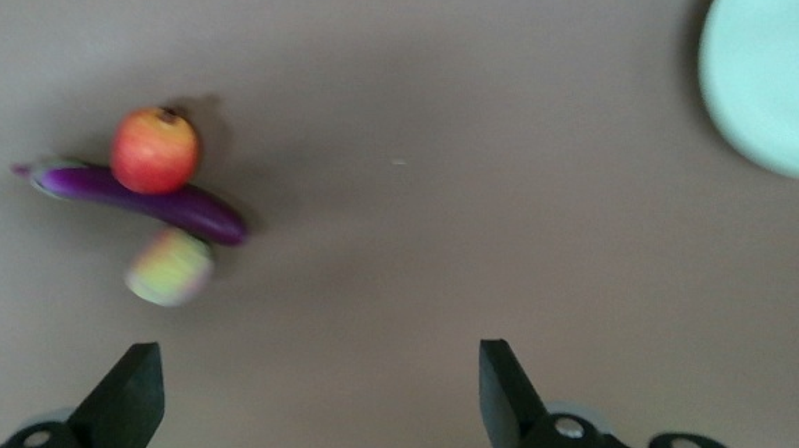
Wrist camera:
Q: Suppose a toy car drives from the apple straight to the photo's left side. Does it have to cross the middle of the photo?
A: no
Q: Would nudging the camera rightward bring the apple closer to the middle of the view?
A: no
Q: If this photo were rotated 90 degrees counterclockwise, would the pale green plate @ (750, 32) end up nearer the bottom or top?
A: top
